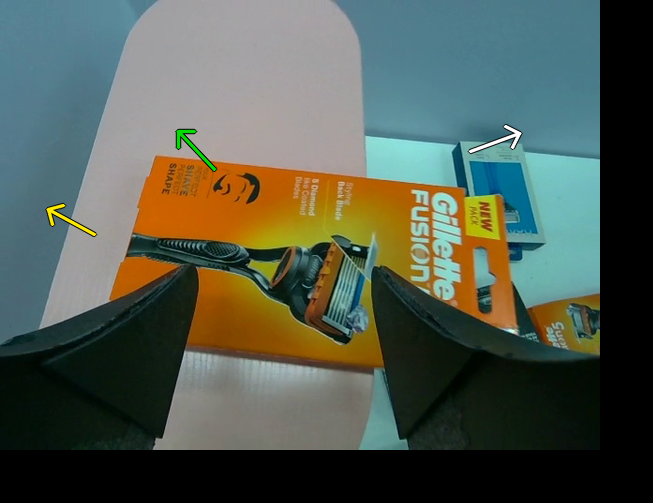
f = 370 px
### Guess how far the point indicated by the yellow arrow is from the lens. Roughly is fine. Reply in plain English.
The distance between the lens and the point indicated by the yellow arrow is 367 mm.

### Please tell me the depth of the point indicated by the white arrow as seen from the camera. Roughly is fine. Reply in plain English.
The distance between the lens and the point indicated by the white arrow is 643 mm.

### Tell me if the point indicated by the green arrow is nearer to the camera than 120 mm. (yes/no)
no

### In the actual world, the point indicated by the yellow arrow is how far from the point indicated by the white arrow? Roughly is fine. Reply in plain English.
The straight-line distance between the point indicated by the yellow arrow and the point indicated by the white arrow is 715 mm.

